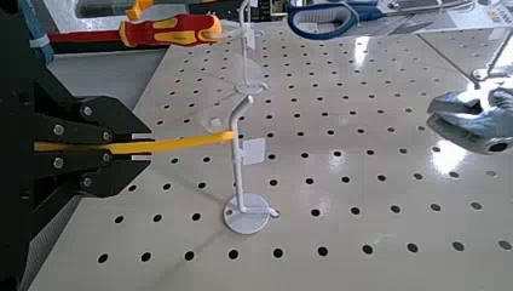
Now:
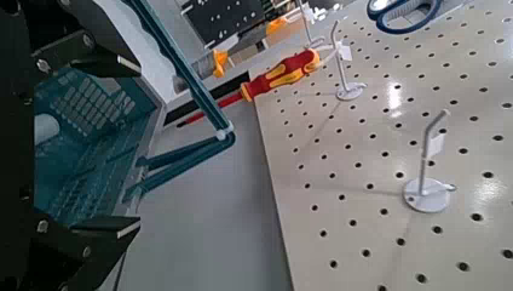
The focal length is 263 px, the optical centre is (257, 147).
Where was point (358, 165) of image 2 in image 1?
[206, 160]
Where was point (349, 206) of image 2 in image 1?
[166, 199]
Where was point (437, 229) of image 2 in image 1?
[233, 254]
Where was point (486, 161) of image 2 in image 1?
[323, 199]
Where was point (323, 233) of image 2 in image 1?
[119, 219]
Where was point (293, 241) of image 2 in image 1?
[82, 218]
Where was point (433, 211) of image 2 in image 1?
[241, 232]
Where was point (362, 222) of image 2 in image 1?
[166, 221]
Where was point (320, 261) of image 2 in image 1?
[91, 251]
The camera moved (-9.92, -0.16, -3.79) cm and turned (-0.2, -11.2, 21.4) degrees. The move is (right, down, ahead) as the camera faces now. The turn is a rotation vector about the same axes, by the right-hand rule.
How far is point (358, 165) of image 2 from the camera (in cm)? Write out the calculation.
Same point in image 1: (206, 160)
Lens distortion: small
With the camera's turn undone = (206, 160) rotated by (0.2, 11.2, -21.4) degrees = (265, 167)
Shift in x = 265 − 358 = -93 px
Pixels from centre = 265 − 257 = 8 px
Depth = (focal length × move right − pixels from centre × move ahead) / shift = (263 × (-9.92) − 8 × (-3.79)) / (-93) = (-2608.96 − (-30.32)) / (-93) = -2578.64 / (-93) = 27.7 cm
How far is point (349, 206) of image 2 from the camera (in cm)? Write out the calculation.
Same point in image 1: (166, 199)
Lens distortion: small
With the camera's turn undone = (166, 199) rotated by (0.2, 11.2, -21.4) degrees = (243, 215)
Shift in x = 243 − 349 = -106 px
Pixels from centre = 243 − 257 = -14 px
Depth = (focal length × move right − pixels from centre × move ahead) / shift = (263 × (-9.92) − (-14) × (-3.79)) / (-106) = (-2608.96 − 53.06) / (-106) = -2662.02 / (-106) = 25.1 cm
